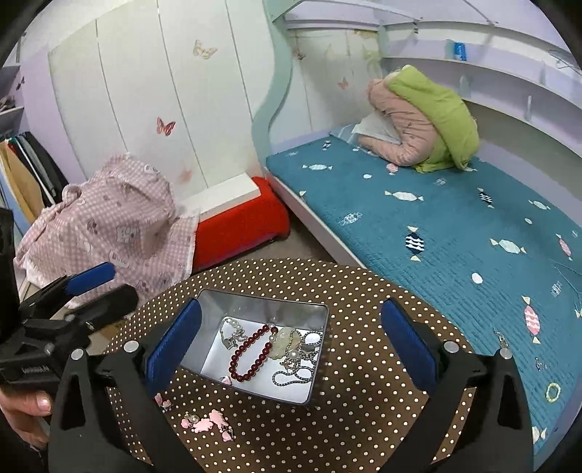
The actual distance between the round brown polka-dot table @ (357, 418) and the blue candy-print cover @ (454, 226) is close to 0.78 m.
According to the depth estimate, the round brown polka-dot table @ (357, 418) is 0.16 m from the camera.
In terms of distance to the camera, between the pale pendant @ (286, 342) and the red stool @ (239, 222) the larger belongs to the red stool.
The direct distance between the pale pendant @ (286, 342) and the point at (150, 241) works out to 0.96 m.
